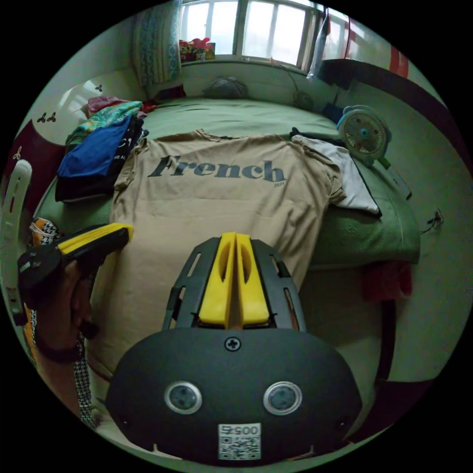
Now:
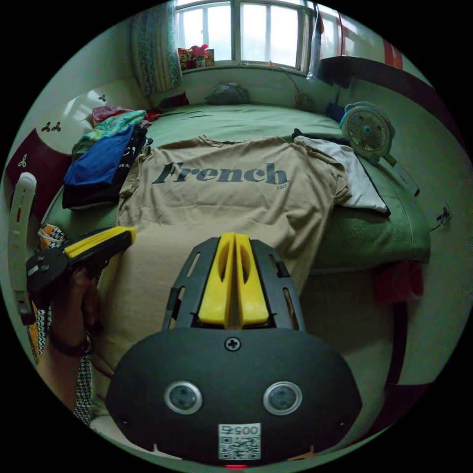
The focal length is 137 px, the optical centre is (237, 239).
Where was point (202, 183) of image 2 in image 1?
[199, 178]
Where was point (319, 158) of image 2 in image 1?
[316, 158]
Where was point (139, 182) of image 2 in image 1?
[135, 174]
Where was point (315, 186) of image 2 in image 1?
[311, 185]
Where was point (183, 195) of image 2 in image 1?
[180, 189]
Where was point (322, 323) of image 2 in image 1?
[312, 318]
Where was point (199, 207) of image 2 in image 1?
[196, 202]
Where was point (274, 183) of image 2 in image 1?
[271, 180]
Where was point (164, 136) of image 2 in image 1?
[161, 128]
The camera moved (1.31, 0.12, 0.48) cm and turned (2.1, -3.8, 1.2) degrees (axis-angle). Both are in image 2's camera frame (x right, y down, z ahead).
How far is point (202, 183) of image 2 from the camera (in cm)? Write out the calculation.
In image 1: (199, 178)
Lens distortion: too large to triangulate
Depth by eye ≈ 32.4 cm
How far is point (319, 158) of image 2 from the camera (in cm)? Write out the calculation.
In image 1: (316, 158)
Lens distortion: too large to triangulate
Depth by eye ≈ 30.5 cm
